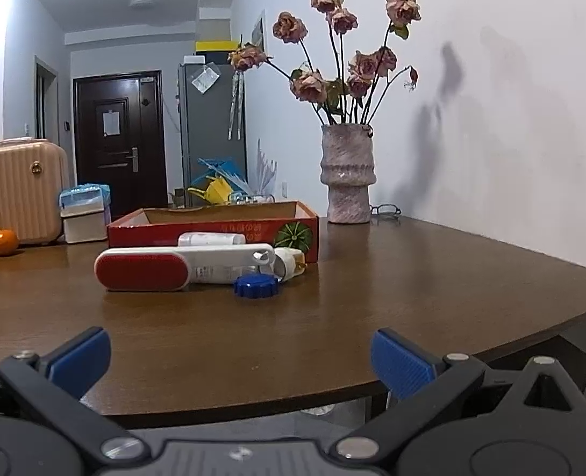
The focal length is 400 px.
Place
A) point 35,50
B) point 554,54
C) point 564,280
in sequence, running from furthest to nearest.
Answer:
point 35,50, point 554,54, point 564,280

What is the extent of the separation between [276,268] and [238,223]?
0.116 m

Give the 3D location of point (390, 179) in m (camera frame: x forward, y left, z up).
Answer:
(1.171, -0.295, 0.173)

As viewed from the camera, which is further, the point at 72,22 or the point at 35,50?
the point at 72,22

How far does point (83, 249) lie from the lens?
741 millimetres

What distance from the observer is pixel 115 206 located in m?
4.829

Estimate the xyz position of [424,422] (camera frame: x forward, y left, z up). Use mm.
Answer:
(65, -25, -33)

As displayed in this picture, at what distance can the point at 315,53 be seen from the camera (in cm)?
164.5

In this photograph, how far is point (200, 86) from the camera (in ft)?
10.728

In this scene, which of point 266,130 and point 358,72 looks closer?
point 358,72

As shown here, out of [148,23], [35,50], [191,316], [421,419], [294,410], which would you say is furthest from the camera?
[148,23]

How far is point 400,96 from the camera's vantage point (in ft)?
3.452

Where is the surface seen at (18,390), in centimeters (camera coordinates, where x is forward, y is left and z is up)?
(6.2, 5.4, -3.1)

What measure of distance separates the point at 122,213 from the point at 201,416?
201.39 inches

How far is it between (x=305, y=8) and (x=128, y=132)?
377.7cm

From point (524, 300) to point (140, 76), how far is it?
17.285 feet

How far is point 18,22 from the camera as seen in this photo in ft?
8.149

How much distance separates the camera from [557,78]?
20.98 inches

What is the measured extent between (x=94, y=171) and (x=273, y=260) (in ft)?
16.239

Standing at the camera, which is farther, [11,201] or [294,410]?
[11,201]

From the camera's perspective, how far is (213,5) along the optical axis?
3.663m

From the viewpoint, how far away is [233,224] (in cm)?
59.5

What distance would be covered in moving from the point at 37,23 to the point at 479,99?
13.504ft
